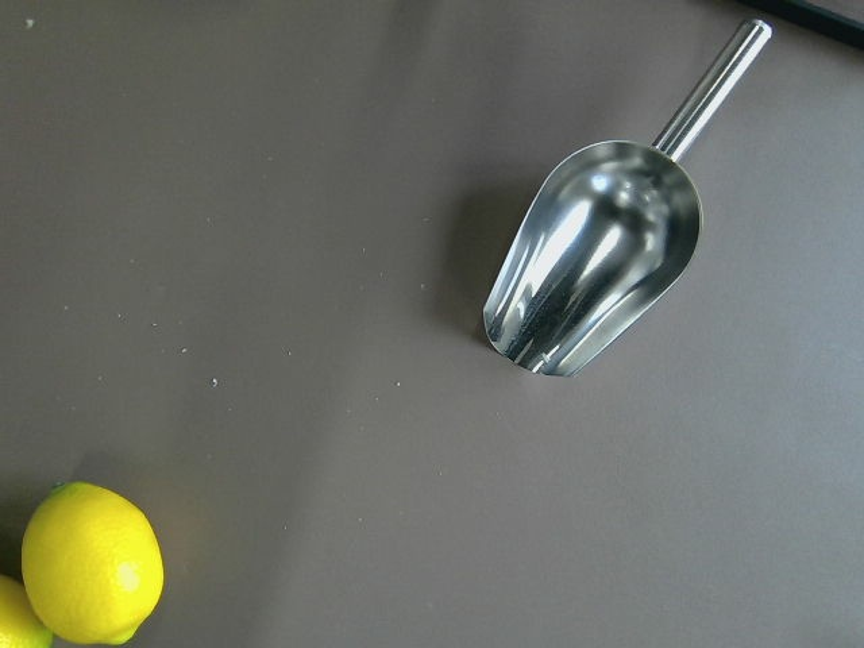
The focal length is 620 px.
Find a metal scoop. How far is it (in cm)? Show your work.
Location: (608, 235)
Opposite edges: (591, 146), (693, 248)
Size in the image = √((693 − 591)² + (248 − 146)²) = 144 px
Actual size ≈ 8.4 cm
Depth = focal length × actual size / size in the image = 620 × 8.4 / 144 = 36.2 cm
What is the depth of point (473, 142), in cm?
40.2
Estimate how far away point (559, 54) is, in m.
0.41
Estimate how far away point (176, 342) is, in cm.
38.7
